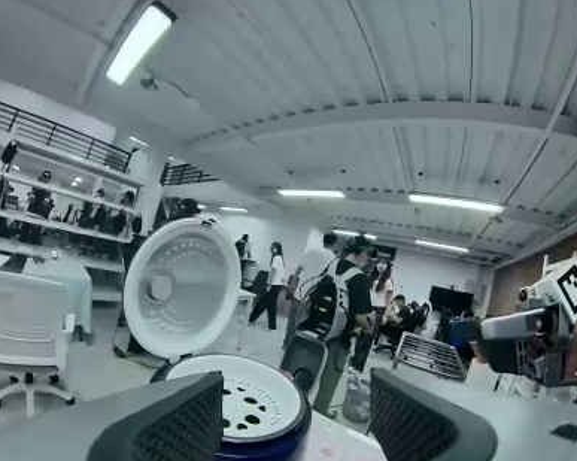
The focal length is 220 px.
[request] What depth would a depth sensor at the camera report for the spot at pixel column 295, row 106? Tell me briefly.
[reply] The spot at pixel column 295, row 106 sits about 2.41 metres away.
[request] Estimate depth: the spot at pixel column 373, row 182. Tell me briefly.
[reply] 3.62 metres from the camera.
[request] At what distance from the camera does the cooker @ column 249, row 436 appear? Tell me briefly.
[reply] Approximately 0.21 metres.
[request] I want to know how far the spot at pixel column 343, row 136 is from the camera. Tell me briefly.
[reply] 2.68 metres or so.
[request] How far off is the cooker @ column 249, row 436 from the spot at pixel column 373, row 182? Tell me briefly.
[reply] It comes to 3.85 metres.
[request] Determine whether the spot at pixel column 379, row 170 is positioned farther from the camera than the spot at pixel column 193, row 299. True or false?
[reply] true
